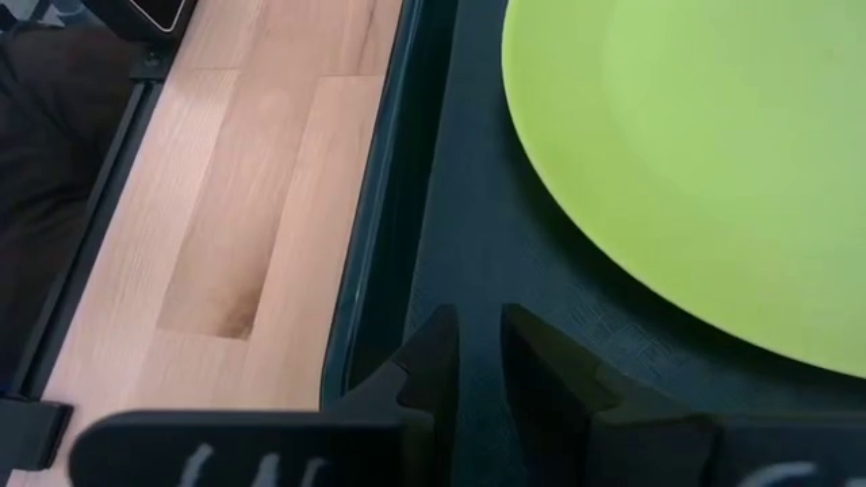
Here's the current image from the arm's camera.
Compared with the jaws, is the plate at (x=690, y=161) on the left or the right? right
Along the approach direction, how far is the plate at (x=690, y=161) past the fingertips? (in millimetres) about 56 mm
